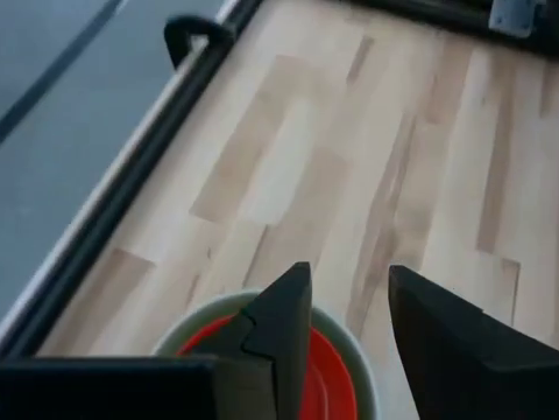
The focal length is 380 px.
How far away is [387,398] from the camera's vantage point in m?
0.285

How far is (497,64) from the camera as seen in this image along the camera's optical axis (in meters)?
0.438

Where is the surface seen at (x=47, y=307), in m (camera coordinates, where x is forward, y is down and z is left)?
(0.322, 0.079, 0.187)

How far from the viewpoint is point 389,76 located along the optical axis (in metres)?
0.436

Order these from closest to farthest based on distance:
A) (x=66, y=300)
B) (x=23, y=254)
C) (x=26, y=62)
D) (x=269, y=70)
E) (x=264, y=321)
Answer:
(x=264, y=321), (x=66, y=300), (x=269, y=70), (x=23, y=254), (x=26, y=62)

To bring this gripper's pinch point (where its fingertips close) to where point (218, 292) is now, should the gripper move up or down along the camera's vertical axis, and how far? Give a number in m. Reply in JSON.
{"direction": "down", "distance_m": 0.050}

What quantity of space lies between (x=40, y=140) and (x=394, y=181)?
1499 mm

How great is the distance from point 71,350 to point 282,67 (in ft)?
1.160

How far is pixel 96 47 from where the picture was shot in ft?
5.581

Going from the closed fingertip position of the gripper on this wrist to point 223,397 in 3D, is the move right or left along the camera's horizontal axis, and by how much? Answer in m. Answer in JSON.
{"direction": "left", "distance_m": 0.027}

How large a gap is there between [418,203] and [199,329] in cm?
23.1

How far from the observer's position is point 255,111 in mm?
418

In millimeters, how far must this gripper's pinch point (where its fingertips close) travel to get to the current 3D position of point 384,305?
228

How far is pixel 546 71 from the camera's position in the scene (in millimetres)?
429

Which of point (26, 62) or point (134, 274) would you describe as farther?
point (26, 62)

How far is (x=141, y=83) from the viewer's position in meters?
1.591

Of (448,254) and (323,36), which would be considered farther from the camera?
(323,36)

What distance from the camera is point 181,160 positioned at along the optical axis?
15.48 inches

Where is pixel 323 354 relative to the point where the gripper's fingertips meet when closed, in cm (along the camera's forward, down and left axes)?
(14.5, 7.8, -0.9)

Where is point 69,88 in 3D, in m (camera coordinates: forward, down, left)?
(1.591, -0.487, 0.835)

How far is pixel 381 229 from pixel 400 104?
0.520 ft

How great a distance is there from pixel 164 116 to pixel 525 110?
0.399 metres

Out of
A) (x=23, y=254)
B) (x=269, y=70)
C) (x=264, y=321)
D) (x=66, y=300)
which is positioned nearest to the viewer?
(x=264, y=321)

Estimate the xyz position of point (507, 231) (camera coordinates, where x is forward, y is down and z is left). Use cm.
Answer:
(34.0, 2.1, -21.8)

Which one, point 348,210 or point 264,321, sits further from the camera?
point 348,210

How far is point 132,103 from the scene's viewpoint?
60.86 inches

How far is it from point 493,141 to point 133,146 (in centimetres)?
37.4
